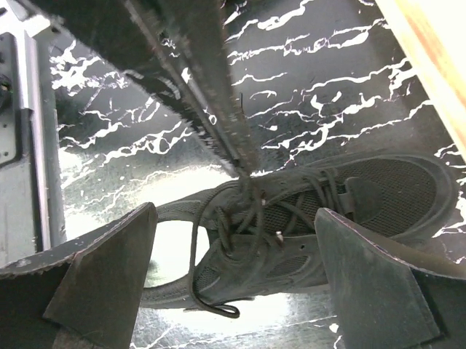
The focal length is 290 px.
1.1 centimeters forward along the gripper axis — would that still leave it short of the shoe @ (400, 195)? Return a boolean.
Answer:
True
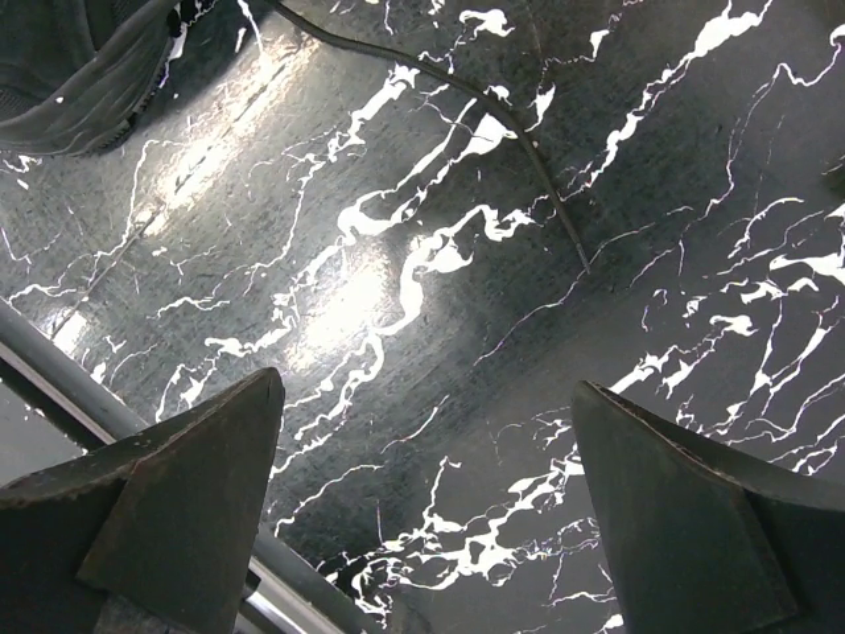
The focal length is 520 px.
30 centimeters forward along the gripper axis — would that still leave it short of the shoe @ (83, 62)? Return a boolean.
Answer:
False
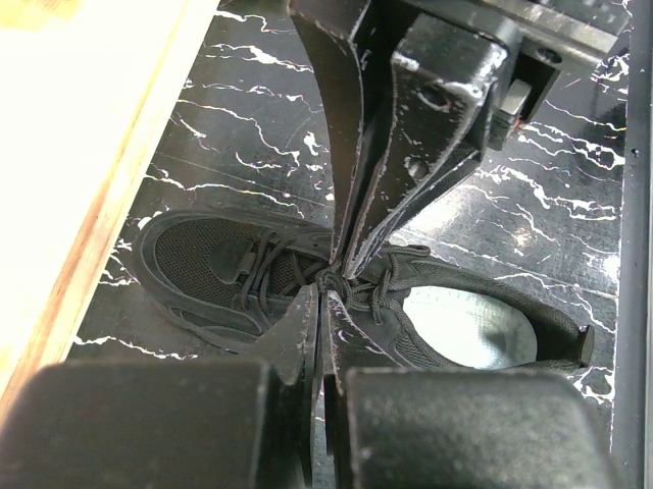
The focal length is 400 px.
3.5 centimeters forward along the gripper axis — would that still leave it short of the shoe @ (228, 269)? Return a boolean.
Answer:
True
